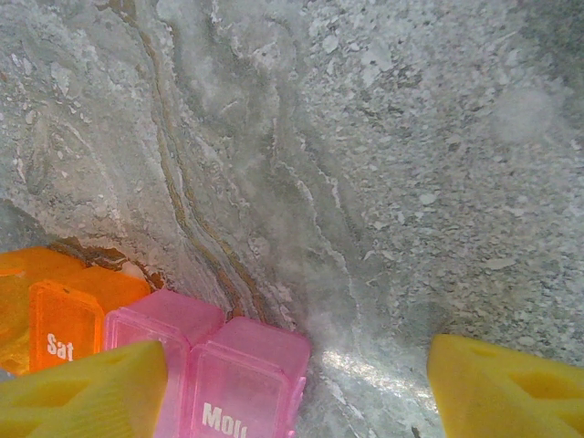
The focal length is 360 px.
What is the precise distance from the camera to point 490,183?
0.08 m

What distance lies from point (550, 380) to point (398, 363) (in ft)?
0.12

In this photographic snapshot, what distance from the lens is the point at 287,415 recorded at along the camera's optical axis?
8.9 centimetres

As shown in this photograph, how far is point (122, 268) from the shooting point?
0.410ft

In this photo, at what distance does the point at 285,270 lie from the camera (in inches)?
4.11

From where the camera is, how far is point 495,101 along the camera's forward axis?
80 millimetres

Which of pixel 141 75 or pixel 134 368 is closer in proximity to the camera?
pixel 134 368

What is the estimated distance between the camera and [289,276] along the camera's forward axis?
10.4 cm

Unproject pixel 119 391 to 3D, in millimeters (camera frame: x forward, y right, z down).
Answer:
(71, -35, 35)

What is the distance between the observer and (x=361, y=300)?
98 millimetres

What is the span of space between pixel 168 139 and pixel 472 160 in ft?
0.28

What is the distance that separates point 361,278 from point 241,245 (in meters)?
0.04

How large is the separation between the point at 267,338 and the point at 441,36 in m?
0.09

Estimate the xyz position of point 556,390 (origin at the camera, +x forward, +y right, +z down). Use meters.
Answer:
(0.069, 0.052, 0.034)

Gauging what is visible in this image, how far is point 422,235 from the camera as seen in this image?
0.296 feet

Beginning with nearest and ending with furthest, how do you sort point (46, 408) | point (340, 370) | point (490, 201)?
point (46, 408) → point (490, 201) → point (340, 370)

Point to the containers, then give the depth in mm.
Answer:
[211, 366], 91 mm

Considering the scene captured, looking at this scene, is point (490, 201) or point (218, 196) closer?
point (490, 201)
